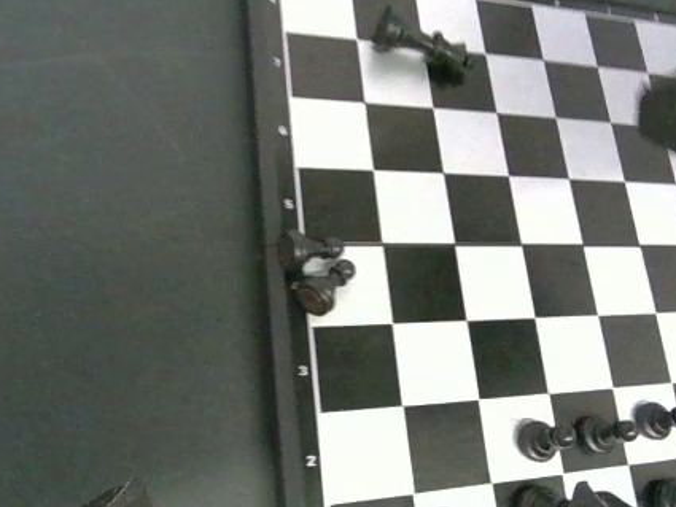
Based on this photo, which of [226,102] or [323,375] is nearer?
[323,375]

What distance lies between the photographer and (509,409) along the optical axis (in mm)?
235

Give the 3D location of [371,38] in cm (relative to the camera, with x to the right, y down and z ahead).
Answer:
(1.5, -9.3, 28.0)

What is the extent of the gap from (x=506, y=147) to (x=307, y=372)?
0.137 meters

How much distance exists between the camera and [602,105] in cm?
30.4

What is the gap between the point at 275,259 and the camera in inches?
9.19

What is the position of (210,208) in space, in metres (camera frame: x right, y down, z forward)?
(-0.050, -0.017, 0.249)

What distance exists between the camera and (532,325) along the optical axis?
251 mm

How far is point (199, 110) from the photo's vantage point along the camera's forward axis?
0.263 meters

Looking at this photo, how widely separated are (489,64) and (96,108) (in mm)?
173

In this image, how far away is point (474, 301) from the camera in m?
0.248

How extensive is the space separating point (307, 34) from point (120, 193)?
0.103 metres

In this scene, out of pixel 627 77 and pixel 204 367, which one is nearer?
pixel 204 367

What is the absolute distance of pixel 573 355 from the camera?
0.251 m

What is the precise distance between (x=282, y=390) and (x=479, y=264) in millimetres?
97

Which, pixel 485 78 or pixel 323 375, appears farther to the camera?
pixel 485 78

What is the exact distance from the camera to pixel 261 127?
9.89 inches

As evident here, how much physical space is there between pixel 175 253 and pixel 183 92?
0.231 ft

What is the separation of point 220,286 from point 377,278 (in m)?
0.060

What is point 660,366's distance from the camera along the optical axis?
0.858 ft

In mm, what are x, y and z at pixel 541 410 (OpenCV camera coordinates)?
(80, 62, 239)

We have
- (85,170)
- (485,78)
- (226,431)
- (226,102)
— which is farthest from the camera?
(485,78)

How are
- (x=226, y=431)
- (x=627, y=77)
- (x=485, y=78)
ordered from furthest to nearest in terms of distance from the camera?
(x=627, y=77)
(x=485, y=78)
(x=226, y=431)
